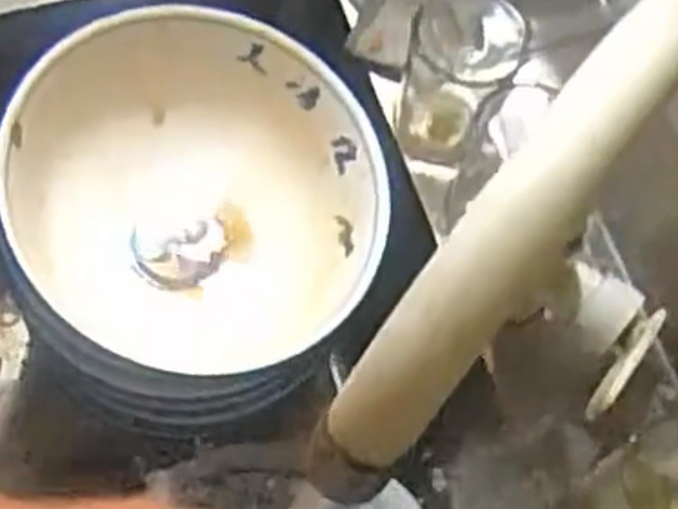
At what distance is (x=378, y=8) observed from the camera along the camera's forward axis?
0.615 m

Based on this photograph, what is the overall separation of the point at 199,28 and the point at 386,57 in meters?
0.107

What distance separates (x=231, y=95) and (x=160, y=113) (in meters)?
0.044

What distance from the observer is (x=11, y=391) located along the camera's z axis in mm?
757

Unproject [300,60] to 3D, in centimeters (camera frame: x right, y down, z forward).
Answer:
(-2.2, -10.9, 60.1)

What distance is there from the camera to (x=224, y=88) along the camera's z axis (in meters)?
0.613

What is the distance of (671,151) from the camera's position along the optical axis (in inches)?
20.97

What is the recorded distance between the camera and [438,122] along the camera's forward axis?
60.6cm

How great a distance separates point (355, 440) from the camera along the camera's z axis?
26.2 cm

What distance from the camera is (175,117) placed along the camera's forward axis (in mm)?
622

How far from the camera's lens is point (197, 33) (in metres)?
0.596

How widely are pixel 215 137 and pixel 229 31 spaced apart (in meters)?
0.063

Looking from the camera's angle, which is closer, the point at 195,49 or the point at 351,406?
the point at 351,406

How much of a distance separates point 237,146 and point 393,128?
0.091 m

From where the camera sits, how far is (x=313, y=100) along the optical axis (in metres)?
0.606

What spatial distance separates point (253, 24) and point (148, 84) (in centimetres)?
7.1

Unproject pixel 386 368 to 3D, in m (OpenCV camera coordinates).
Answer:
(0.011, 0.027, 0.255)

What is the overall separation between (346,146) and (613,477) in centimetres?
22.8

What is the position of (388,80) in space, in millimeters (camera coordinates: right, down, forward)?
(27, -99, 611)
